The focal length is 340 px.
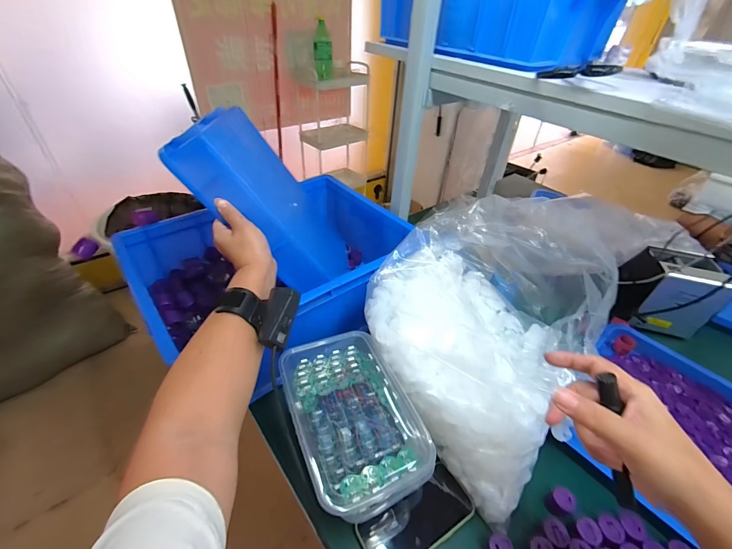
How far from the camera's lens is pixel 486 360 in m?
0.49

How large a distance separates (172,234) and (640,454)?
0.74m

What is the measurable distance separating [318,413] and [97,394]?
5.090 ft

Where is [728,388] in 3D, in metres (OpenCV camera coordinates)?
(0.642, 0.203, 0.594)

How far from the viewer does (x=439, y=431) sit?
44.3 cm

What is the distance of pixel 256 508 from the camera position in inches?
40.14

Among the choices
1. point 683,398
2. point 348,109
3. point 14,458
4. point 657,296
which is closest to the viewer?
point 683,398

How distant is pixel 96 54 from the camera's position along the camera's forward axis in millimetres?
1615

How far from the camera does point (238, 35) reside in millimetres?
1663

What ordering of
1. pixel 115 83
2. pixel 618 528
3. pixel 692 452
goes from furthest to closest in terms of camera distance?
pixel 115 83
pixel 618 528
pixel 692 452

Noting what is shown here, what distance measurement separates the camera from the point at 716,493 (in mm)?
225

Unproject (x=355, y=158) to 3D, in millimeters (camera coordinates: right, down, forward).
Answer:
(-77, -823, 2398)

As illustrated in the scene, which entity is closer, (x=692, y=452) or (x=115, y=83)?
(x=692, y=452)

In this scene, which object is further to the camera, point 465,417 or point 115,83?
point 115,83

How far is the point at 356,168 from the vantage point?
2.46 meters

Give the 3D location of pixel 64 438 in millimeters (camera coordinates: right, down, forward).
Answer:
(-1154, 630, 1278)

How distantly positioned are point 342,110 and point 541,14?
1.86m

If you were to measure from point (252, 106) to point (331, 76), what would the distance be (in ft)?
1.54

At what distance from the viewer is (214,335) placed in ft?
1.17

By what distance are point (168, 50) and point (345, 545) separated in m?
2.48

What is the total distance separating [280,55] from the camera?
5.865 ft

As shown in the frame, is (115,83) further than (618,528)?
Yes

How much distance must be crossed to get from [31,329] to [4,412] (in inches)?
12.38
